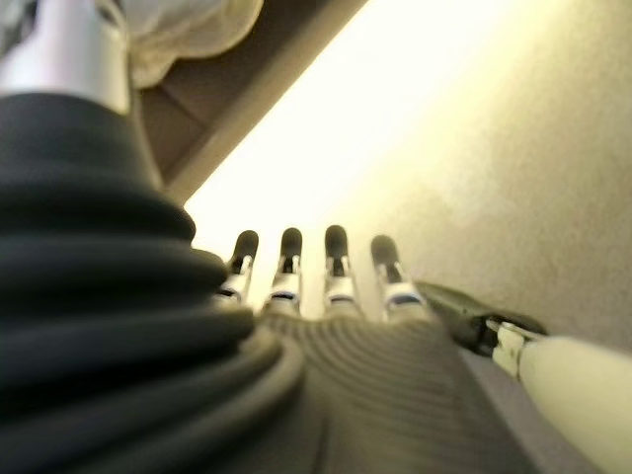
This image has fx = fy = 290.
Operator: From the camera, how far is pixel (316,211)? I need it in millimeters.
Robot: 360
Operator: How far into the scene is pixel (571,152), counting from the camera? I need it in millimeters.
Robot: 321
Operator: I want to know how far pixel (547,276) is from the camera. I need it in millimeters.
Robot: 327
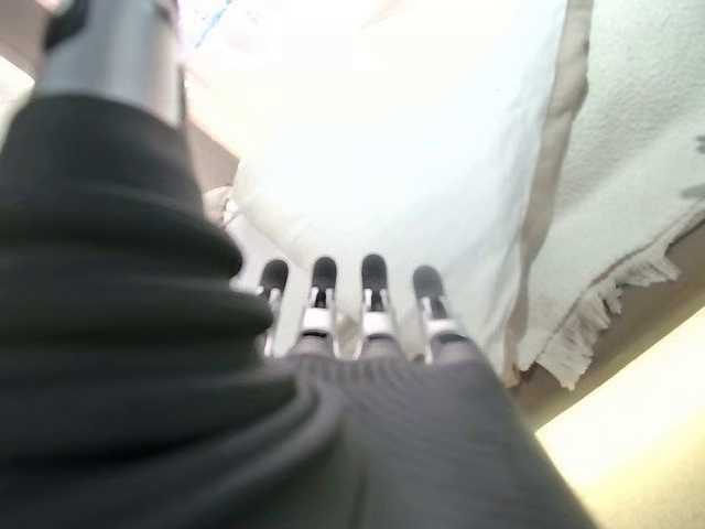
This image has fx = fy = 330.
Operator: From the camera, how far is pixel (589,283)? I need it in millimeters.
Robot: 403
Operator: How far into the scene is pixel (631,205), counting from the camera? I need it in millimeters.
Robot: 387
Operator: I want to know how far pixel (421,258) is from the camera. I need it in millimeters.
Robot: 439
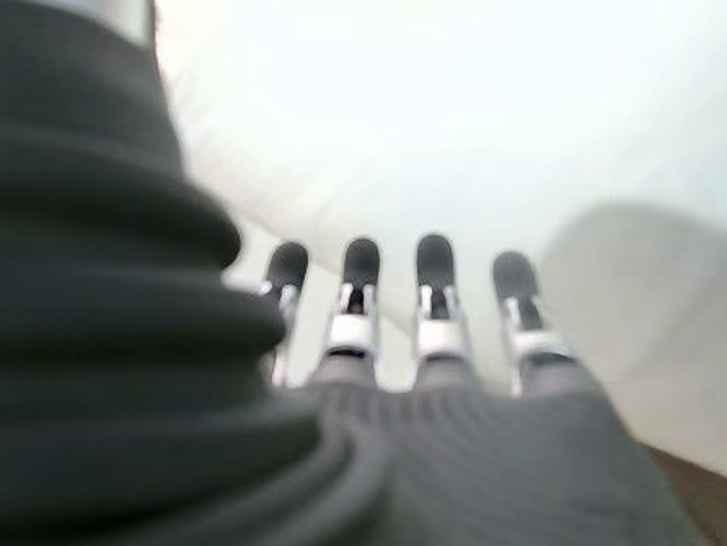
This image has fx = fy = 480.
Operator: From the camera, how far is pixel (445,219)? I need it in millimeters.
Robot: 381
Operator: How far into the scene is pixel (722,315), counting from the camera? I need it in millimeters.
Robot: 291
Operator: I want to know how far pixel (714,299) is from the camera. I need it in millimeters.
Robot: 289
